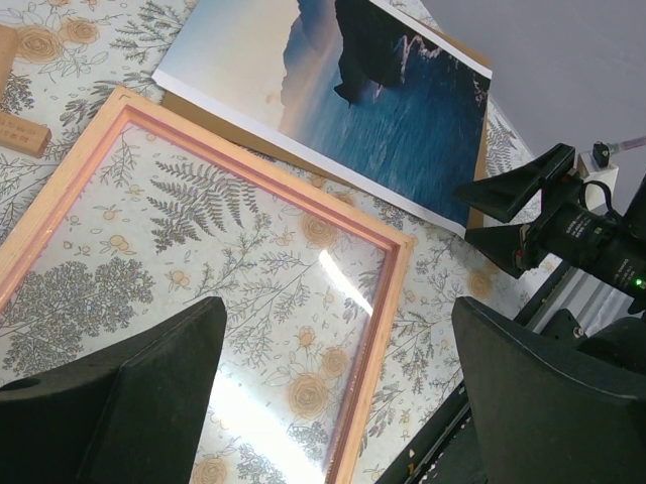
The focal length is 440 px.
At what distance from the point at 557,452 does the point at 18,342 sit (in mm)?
384

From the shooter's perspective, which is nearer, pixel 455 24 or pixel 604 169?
pixel 604 169

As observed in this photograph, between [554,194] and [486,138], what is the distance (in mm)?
204

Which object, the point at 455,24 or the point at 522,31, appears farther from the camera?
the point at 455,24

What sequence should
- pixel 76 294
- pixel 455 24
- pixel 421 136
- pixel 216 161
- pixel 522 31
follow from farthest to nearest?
pixel 455 24 > pixel 522 31 > pixel 421 136 > pixel 216 161 > pixel 76 294

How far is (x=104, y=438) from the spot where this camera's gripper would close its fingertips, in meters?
0.087

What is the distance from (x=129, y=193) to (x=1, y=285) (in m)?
0.122

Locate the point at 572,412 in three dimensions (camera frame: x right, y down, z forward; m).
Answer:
(0.042, 0.029, 0.069)

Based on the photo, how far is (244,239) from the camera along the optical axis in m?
0.432

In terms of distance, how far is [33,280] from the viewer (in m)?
0.356

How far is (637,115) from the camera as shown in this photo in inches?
22.53

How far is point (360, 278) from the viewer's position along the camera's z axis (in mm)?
470

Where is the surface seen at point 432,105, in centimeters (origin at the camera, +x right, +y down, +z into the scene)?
(14.9, -18.6, 58.5)

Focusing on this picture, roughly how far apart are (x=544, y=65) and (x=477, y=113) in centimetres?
13.1

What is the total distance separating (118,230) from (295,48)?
0.966 feet

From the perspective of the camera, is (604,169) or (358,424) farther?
(604,169)

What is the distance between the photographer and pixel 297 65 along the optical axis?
514 mm

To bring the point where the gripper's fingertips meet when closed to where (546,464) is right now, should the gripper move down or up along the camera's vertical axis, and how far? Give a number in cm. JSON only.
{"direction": "down", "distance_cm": 2.2}

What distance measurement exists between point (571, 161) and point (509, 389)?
1.349 feet

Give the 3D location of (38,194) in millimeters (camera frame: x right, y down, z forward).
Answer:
(-238, -40, 375)

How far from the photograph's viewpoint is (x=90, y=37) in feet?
1.417

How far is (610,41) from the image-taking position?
0.552 metres

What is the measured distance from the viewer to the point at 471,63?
64.4 centimetres

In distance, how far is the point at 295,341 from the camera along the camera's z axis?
1.385 ft

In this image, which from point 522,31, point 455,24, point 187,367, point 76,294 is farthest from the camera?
point 455,24

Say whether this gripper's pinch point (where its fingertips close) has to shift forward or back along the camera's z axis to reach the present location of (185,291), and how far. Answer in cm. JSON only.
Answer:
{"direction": "forward", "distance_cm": 24.8}

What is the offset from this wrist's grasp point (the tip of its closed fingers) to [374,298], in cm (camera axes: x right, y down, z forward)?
(5.0, 4.1, 31.7)
